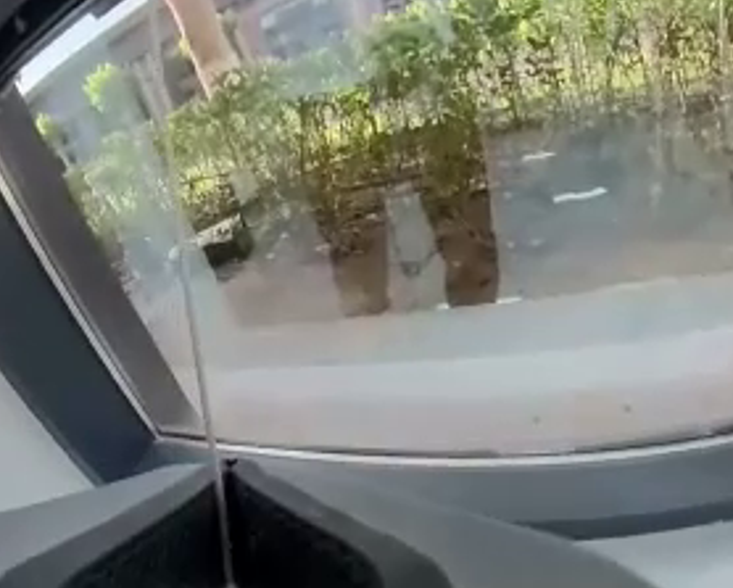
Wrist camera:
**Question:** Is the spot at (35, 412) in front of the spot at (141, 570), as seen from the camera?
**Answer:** nope

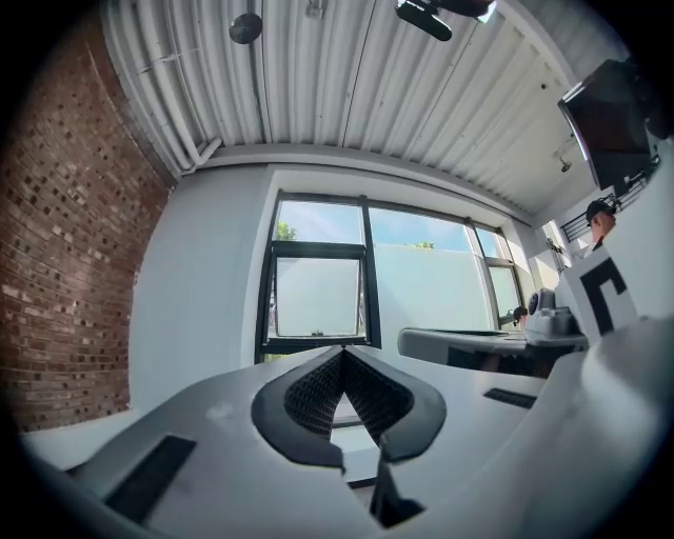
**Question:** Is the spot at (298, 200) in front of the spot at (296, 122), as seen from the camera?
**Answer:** nope

